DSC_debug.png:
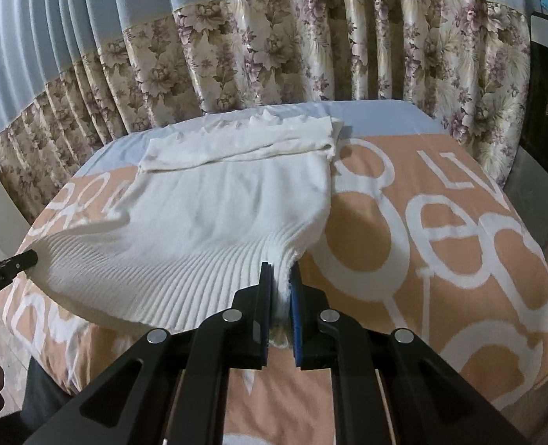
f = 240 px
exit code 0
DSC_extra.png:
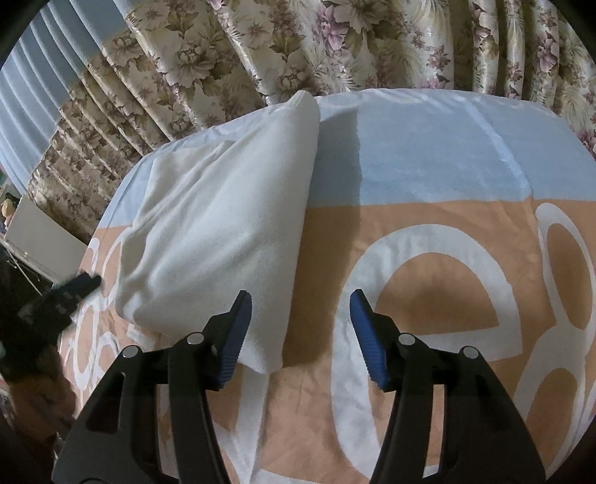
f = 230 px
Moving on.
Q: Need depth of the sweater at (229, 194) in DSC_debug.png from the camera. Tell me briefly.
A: The depth is 0.333 m.
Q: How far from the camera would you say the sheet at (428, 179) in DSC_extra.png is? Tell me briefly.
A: Estimated at 0.186 m.
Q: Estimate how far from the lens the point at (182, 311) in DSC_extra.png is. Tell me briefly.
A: Roughly 0.158 m from the viewpoint.
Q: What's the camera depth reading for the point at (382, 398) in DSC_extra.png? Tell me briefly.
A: Looks like 0.114 m.
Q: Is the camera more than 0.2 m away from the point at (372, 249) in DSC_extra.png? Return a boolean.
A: false
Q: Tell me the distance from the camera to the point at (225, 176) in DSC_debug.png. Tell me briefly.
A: Looks like 0.365 m.
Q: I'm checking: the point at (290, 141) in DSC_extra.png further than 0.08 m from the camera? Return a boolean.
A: true
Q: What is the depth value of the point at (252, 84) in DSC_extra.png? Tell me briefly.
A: Close to 0.562 m.
